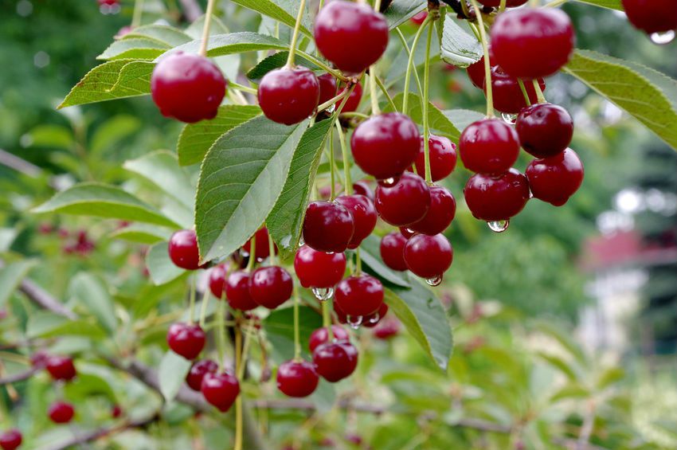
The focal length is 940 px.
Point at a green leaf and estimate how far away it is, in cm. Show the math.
Location: (241, 183)
Edge pixels: (201, 256), (275, 123)
Apparent size = √((275 - 201)² + (256 - 123)²) = 152 px
Physical size ≈ 4.5 cm
Depth = focal length · physical size / apparent size = 940 · 4.5 / 152 = 27.8 cm
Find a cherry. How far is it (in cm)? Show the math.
Location: (532, 41)
Edge pixels: (491, 46), (574, 37)
Apparent size = √((574 - 491)² + (46 - 37)²) = 83 px
Physical size ≈ 1.9 cm
Depth = focal length · physical size / apparent size = 940 · 1.9 / 83 = 21.5 cm
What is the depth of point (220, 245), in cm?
27.5
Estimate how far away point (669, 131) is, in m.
0.250
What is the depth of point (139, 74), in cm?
27.1
